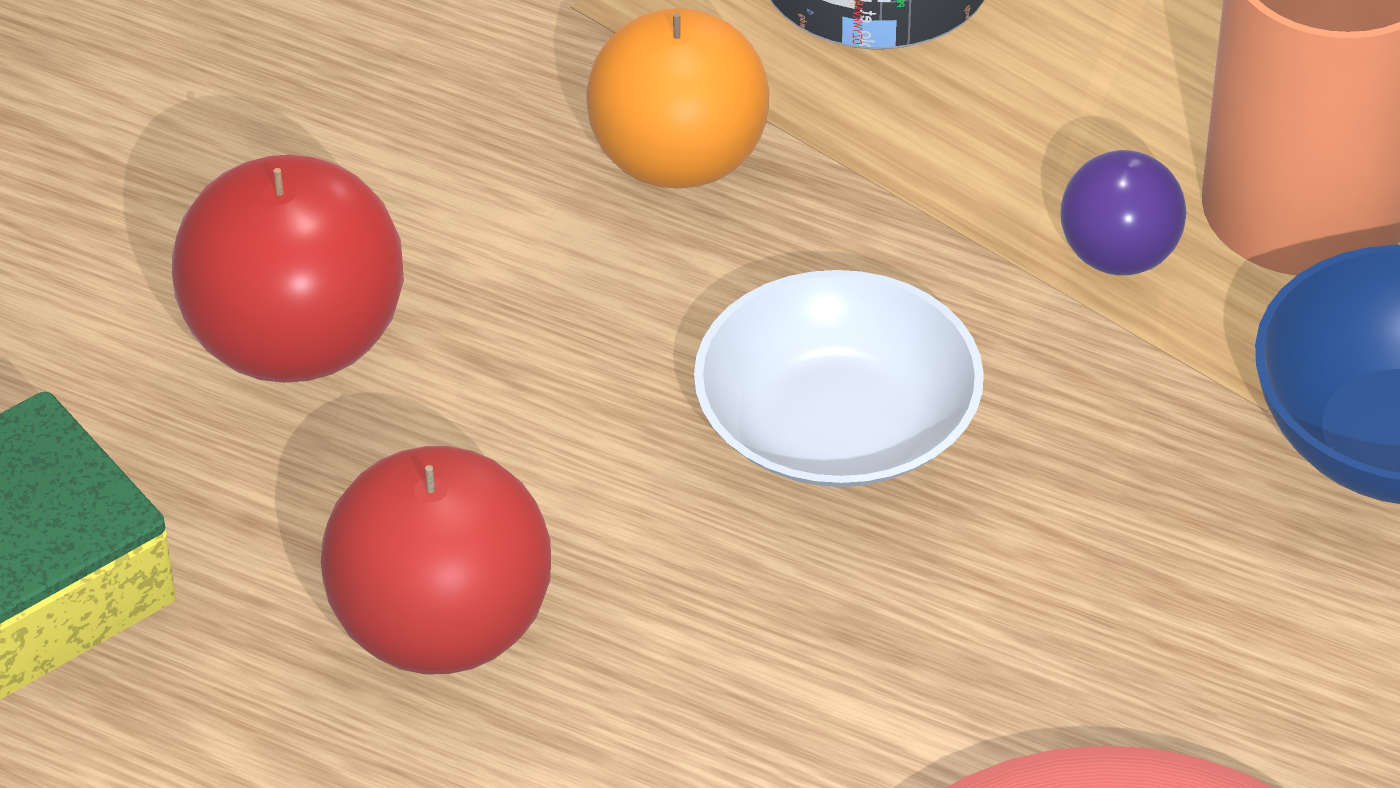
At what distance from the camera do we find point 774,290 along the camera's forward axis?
1.451 m

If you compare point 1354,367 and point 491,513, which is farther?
point 1354,367

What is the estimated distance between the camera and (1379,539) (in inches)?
55.22

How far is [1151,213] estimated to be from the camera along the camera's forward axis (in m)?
1.454

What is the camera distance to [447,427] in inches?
56.63

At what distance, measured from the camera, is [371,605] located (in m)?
1.327

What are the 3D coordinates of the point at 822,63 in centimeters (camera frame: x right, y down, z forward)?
(4.4, -11.9, 155.6)

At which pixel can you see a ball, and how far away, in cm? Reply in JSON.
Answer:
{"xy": [1123, 212], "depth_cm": 145.2}

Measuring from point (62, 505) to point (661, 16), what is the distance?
0.925 feet

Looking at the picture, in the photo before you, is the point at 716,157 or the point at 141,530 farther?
the point at 716,157

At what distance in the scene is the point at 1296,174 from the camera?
144.8cm

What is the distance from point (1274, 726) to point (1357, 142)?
0.210m

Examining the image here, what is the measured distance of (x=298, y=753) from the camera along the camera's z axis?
53.00 inches

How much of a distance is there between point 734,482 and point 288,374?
0.152m

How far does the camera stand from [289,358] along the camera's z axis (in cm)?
141.6

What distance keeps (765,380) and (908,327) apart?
0.052 meters

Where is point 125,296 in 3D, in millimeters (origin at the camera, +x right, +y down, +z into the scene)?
(-197, -34, 1480)
